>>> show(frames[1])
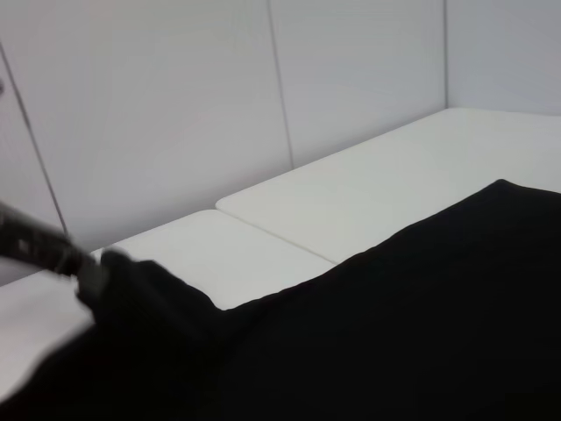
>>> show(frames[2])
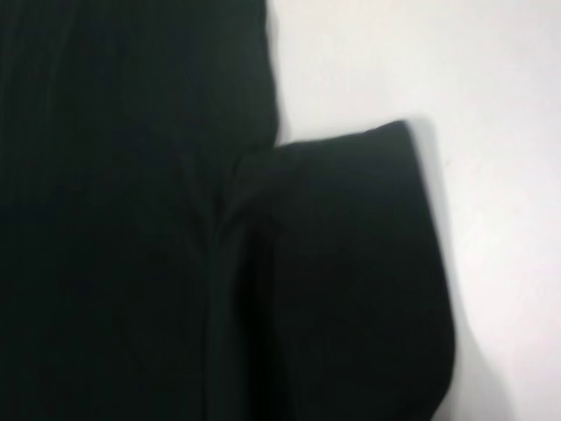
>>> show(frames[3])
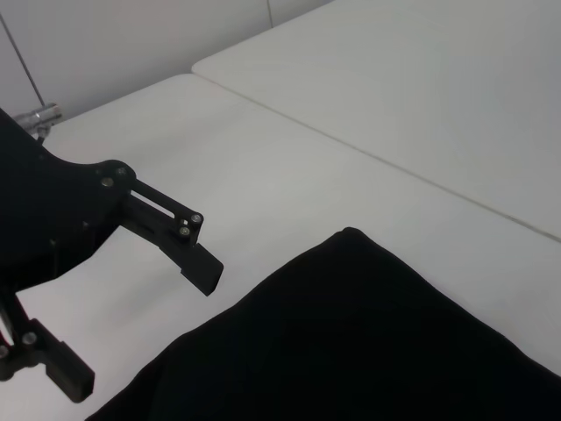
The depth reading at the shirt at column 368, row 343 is 34.8 centimetres.
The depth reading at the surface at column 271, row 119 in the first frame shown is 89.0 centimetres.
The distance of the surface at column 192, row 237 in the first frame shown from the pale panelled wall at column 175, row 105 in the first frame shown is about 20.8 centimetres.
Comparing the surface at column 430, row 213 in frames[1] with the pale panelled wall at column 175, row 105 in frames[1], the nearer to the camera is the surface at column 430, row 213 in frames[1].
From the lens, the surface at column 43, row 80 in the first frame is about 69.3 centimetres away.
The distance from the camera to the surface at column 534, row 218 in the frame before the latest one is 20.5 centimetres.
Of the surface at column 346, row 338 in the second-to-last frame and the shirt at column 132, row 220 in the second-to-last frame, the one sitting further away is the shirt at column 132, row 220 in the second-to-last frame.
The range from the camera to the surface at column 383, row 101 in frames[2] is 25.4 centimetres.
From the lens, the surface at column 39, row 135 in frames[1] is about 70.9 centimetres away.
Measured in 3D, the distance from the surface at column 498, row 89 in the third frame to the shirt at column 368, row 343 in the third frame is 37.8 centimetres.
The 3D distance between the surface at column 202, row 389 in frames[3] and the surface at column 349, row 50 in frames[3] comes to 55.9 centimetres.
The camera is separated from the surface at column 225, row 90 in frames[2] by 30.7 centimetres.
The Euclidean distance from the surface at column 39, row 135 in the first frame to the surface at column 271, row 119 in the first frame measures 35.5 centimetres.
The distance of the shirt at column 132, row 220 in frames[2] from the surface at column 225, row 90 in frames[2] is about 9.3 centimetres.
